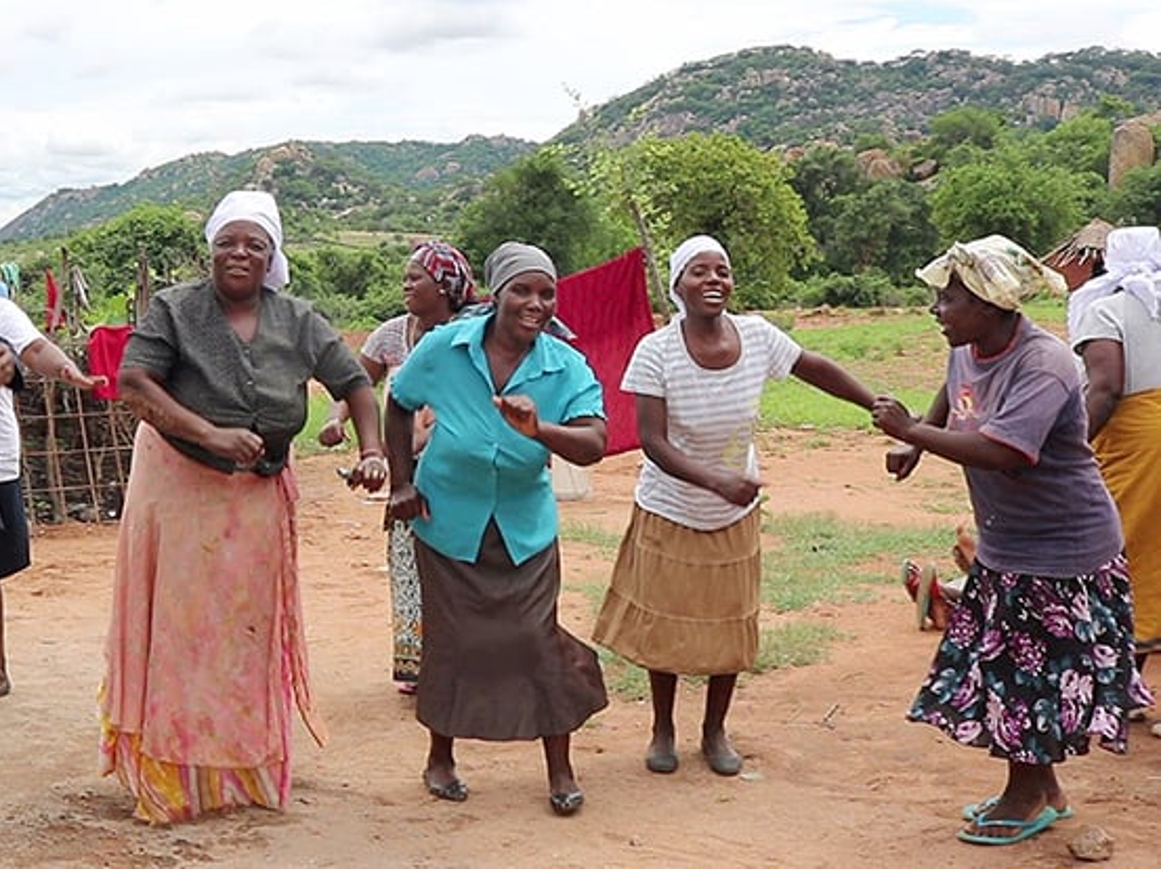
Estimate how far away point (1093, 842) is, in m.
3.78
